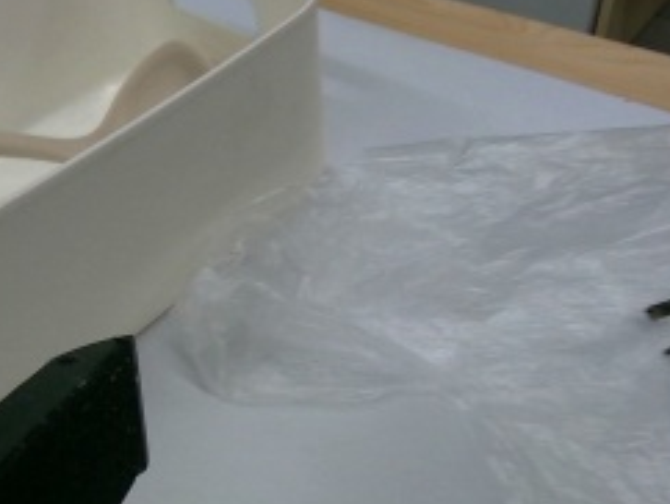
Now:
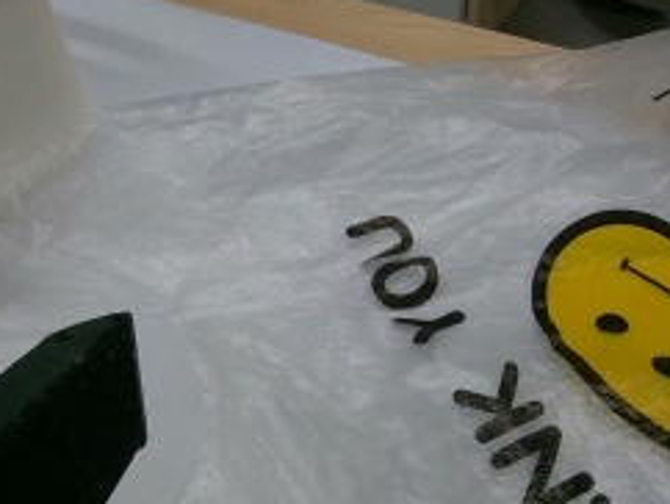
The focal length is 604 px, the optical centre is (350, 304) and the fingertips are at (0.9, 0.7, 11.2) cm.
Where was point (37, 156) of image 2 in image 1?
[295, 200]
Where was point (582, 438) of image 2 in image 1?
out of view
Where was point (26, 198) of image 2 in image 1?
[283, 245]
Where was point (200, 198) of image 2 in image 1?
[479, 260]
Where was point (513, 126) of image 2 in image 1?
out of view
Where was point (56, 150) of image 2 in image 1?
[316, 195]
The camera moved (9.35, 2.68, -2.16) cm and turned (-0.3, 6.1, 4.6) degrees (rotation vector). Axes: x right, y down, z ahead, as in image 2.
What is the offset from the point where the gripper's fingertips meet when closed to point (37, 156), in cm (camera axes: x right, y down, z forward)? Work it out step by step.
Same point in image 1: (295, 200)
Lens distortion: small
With the camera's turn undone = (295, 200) rotated by (0.3, -6.1, -4.6) degrees = (221, 202)
Shift in x = 221 − 37 = 184 px
Pixels from centre = 221 − 350 = -129 px
Depth = (focal length × move right − pixels from centre × move ahead) ÷ shift = (604 × 9.35 − (-129) × (-2.16)) ÷ 184 = (5647.4 − 278.64) ÷ 184 = 5368.76 ÷ 184 = 29.2 cm
Right of the camera ≈ -15.3 cm
Down from the camera ≈ -7.2 cm
From the fingertips = (right, down, depth) − fingertips = (-15.3, -7.2, 29.2) − (0.9, 0.7, 11.2) = (-16.2, -7.9, 18.0) cm
Between the fingers? no
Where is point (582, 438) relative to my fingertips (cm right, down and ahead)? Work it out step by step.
Same point in image 1: out of view, so can't triangulate
Depth ≈ 20.7 cm
Right of the camera = (x − centre x) × depth ÷ focal length = (582 − 350) × 20.7 ÷ 604 = 8.0 cm
Down from the camera = (y − centre y) × depth ÷ focal length = (438 − 304) × 20.7 ÷ 604 = 4.6 cm
From the fingertips = (right, down, depth) − fingertips = (8.0, 4.6, 20.7) − (0.9, 0.7, 11.2) = (7.1, 3.9, 9.5) cm
Between the fingers? no
